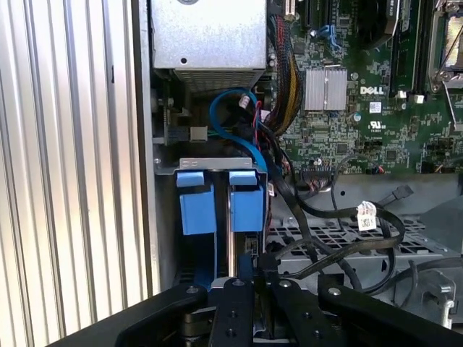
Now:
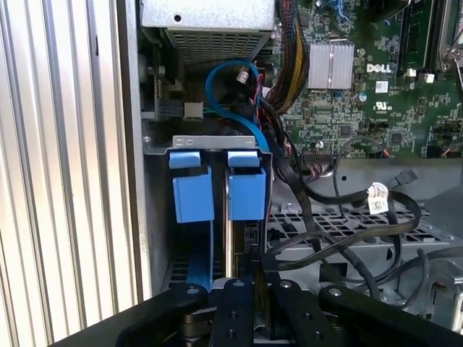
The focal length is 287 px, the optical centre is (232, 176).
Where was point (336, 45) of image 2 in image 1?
[331, 71]
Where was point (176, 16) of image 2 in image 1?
[182, 59]
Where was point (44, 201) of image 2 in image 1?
[62, 215]
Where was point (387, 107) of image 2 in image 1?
[381, 126]
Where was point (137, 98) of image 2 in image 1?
[149, 126]
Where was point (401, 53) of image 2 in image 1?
[392, 76]
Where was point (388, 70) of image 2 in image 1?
[380, 92]
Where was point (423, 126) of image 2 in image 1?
[417, 143]
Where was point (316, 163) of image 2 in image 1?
[315, 179]
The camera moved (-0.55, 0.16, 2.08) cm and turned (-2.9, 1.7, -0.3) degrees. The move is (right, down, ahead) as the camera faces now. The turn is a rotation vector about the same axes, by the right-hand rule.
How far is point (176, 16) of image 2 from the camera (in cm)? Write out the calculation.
Same point in image 1: (182, 59)
Lens distortion: small
Corrected for the turn = (182, 59) rotated by (2.9, -1.7, 0.3) degrees = (173, 41)
Parallax in y = 41 - 16 = 25 px
Pixels from centre = 41 - 176 = -135 px
Depth = (focal length × move down - pixels from centre × move ahead) / parallax = (287 × 0.16 - (-135) × 2.08) / 25 = (45.92 - (-280.8)) / 25 = 326.72 / 25 = 13.1 cm
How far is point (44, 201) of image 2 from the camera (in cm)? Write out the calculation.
Same point in image 1: (62, 215)
Lens distortion: small
Corrected for the turn = (62, 215) rotated by (2.9, -1.7, 0.3) degrees = (51, 200)
Parallax in x = 51 - 44 = 7 px, too small to triangulate
Depth by eye ≈ 30.4 cm
